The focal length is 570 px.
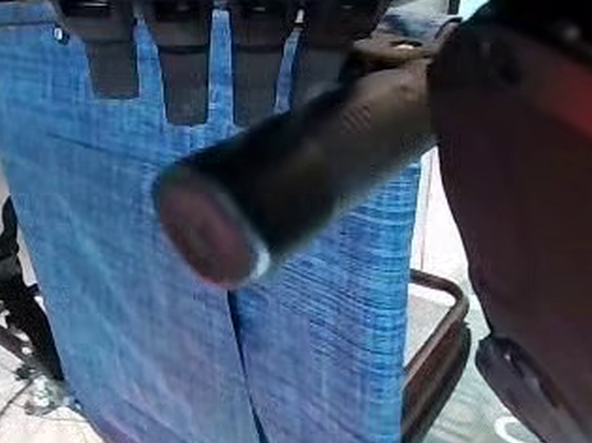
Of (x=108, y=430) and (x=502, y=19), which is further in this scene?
(x=108, y=430)

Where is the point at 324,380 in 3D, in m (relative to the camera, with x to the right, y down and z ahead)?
(0.015, 0.085, 0.321)

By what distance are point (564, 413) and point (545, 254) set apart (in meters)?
0.026

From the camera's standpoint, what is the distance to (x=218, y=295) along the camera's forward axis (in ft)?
1.154

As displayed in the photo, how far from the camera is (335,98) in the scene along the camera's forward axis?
133 mm

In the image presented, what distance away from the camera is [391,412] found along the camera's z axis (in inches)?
12.01

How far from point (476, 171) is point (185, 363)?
1.212 ft

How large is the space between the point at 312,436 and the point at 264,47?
0.279 m

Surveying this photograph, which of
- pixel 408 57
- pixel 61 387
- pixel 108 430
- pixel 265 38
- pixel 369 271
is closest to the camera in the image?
pixel 265 38

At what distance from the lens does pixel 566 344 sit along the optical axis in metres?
0.073

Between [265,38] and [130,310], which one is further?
[130,310]

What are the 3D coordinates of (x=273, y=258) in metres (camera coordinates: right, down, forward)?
(-0.005, 0.007, 0.119)

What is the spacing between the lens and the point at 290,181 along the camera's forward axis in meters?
0.119

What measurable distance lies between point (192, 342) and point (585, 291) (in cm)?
35.2

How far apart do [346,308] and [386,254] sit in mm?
39

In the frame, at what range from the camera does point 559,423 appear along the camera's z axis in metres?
0.084

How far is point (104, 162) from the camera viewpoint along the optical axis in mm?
382

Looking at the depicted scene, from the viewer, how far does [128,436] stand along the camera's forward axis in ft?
1.712

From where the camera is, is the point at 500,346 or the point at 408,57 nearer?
the point at 500,346

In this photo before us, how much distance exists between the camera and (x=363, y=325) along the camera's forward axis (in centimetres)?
28.4

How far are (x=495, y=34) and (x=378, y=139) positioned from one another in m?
0.068

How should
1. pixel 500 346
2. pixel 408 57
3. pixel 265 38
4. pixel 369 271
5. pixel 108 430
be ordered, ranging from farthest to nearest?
pixel 108 430 > pixel 369 271 > pixel 408 57 > pixel 265 38 > pixel 500 346

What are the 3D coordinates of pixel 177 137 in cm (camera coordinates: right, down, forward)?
(-7.0, -5.0, 33.0)
